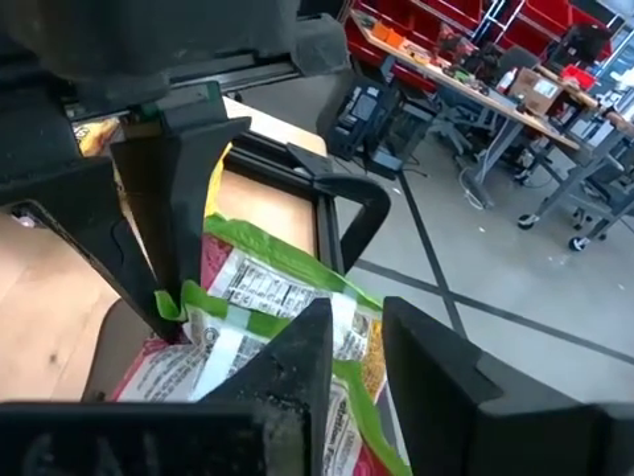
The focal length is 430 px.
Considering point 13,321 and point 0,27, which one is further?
point 13,321

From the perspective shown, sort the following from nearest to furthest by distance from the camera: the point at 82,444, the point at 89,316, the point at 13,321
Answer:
1. the point at 82,444
2. the point at 13,321
3. the point at 89,316

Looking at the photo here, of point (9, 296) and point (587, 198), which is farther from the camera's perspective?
point (587, 198)

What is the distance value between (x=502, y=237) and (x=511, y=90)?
3.454 ft

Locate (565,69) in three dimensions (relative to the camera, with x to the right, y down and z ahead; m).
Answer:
(2.026, -1.371, 3.469)

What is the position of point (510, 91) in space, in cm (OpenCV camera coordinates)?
(137.3, -103.6, 303.1)

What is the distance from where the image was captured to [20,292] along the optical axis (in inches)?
9.90

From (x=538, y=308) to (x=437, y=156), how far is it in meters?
1.63

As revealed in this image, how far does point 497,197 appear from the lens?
345.4cm

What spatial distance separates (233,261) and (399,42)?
9.004 feet

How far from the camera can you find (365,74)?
8.299 ft

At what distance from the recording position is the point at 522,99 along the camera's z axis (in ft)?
9.92

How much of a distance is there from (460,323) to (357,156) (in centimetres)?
128.3

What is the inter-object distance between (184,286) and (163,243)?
0.02 meters

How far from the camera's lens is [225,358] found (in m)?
0.14

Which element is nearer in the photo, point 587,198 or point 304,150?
point 304,150

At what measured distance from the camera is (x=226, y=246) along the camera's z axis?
0.19 m

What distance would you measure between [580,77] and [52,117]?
4.15 m

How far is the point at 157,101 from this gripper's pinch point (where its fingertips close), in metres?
0.09

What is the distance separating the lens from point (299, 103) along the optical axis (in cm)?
302.3

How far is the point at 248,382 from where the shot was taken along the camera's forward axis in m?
0.06

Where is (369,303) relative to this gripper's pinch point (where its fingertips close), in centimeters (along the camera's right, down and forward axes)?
(1.4, 1.0, 8.4)

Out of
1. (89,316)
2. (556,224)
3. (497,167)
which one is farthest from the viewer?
(497,167)

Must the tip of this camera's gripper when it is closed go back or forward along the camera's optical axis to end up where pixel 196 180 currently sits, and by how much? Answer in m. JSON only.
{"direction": "forward", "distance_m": 0.030}

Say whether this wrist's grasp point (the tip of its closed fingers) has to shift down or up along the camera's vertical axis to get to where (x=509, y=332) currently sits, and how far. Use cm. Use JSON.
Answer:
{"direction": "down", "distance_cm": 44.0}

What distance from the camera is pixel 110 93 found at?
0.12m

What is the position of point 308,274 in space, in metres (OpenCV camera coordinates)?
(-0.004, 0.017, 0.195)
